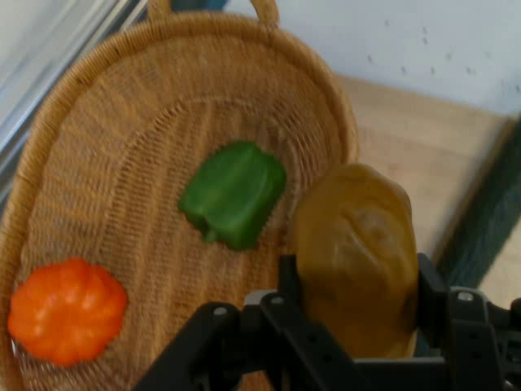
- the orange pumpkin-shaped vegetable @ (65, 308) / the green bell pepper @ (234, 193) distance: 14.8 cm
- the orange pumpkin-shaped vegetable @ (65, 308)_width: 7.8 cm
